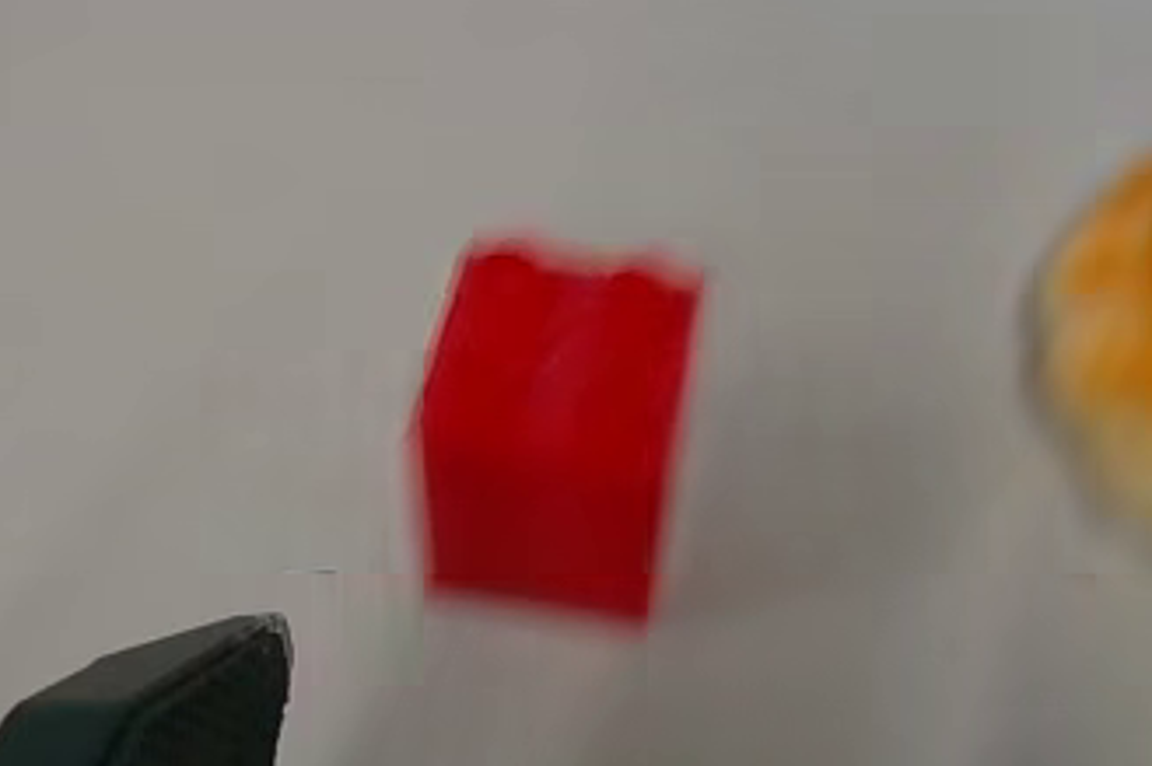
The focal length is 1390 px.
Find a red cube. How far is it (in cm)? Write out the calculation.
Pixel: (558, 362)
Edge pixels: (520, 600), (572, 257)
Size in pixels = sqrt((572 - 520)^2 + (600 - 257)^2) = 347 px
Real size ≈ 4.6 cm
Distance = focal length * real size / size in pixels = 1390 * 4.6 / 347 = 18.4 cm
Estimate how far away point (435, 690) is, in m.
0.183
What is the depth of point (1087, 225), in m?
0.237
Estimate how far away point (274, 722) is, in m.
0.099
